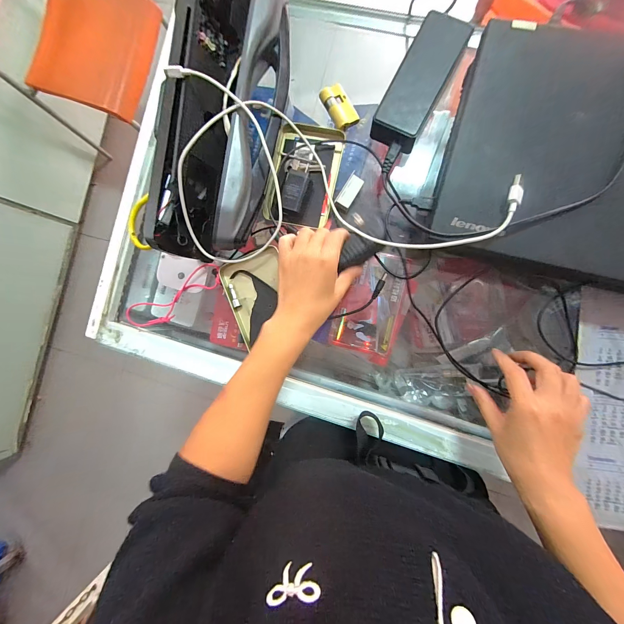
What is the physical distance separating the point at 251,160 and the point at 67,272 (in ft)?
4.938

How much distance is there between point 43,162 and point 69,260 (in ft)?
1.382

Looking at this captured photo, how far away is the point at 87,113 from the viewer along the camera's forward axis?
116.2 centimetres

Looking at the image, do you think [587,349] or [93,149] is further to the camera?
[93,149]

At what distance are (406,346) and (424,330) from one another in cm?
7.2

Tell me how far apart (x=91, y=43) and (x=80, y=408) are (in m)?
1.651

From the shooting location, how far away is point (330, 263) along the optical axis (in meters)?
0.284

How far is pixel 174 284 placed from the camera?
0.399 meters

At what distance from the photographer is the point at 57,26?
91.1cm

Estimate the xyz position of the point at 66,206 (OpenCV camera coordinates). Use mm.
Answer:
(-1096, -473, 1252)

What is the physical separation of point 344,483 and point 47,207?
1582mm

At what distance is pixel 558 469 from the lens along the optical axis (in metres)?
0.255

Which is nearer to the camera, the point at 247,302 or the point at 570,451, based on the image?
the point at 570,451

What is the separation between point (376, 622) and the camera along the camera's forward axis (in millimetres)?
258

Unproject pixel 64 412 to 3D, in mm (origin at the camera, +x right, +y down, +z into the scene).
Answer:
(-1316, 534, 1491)

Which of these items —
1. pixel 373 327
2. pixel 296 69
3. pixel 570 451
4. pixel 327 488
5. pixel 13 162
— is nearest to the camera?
pixel 570 451

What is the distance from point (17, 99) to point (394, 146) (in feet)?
4.632

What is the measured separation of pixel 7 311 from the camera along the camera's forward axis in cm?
115.9

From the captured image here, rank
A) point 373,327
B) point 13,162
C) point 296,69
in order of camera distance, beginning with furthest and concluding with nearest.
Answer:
1. point 13,162
2. point 296,69
3. point 373,327

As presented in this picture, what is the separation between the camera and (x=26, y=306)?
1224 mm

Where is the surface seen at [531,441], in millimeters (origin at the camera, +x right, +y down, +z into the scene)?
(205, 121, 262)

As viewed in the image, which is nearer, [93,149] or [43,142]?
[43,142]

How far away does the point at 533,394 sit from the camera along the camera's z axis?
274 millimetres
